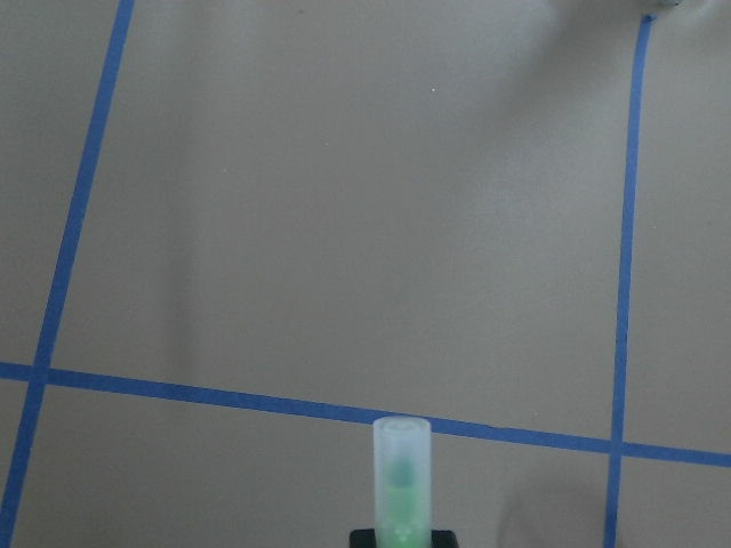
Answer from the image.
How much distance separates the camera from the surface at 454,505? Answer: 36.9 cm.
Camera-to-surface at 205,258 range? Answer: 36.1 cm.
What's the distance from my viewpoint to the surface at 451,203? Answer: 39.6 cm.
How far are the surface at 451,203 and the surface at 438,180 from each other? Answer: 2.0 cm.
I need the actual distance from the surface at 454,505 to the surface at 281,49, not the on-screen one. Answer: 34.9 cm.
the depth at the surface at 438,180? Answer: 39.7 cm.
